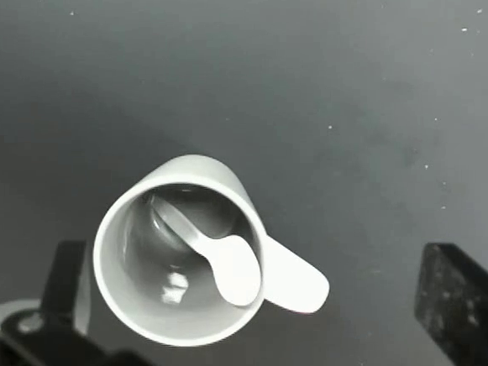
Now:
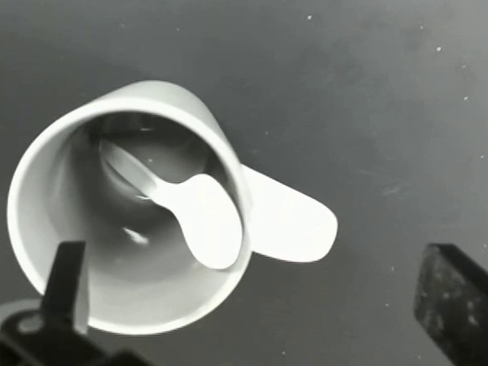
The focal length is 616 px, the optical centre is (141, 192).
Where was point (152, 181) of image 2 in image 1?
[195, 235]
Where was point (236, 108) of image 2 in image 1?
[263, 187]
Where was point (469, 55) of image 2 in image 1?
[449, 176]
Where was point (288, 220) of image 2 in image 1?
[293, 279]
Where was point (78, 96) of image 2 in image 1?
[141, 157]
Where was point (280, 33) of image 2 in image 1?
[305, 135]
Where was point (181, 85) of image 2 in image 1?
[222, 162]
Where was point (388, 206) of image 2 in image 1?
[372, 283]
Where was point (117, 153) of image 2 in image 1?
[166, 207]
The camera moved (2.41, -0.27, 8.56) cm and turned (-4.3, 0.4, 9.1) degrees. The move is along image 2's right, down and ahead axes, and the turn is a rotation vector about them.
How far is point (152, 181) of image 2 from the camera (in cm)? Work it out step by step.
In image 1: (195, 235)
Lens distortion: small
Without the rotation = (195, 235) rotated by (4.3, -0.4, -9.1) degrees = (193, 180)
Shift in x = 193 - 152 = 41 px
Pixels from centre = 193 - 141 = 52 px
Depth = (focal length * move right - pixels from centre * move ahead) / shift = (616 * 2.41 - 52 * 8.56) / 41 = (1484.56 - 445.12) / 41 = 1039.44 / 41 = 25.4 cm
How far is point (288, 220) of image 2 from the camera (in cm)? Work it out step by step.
In image 1: (293, 279)
Lens distortion: small
Without the rotation = (293, 279) rotated by (4.3, -0.4, -9.1) degrees = (296, 208)
Shift in y = 208 - 220 = -12 px
Pixels from centre = 208 - 192 = 16 px
Depth = (focal length * move down - pixels from centre * move ahead) / shift = (616 * (-0.27) - 16 * 8.56) / (-12) = (-166.32 - 136.96) / (-12) = -303.28 / (-12) = 25.3 cm
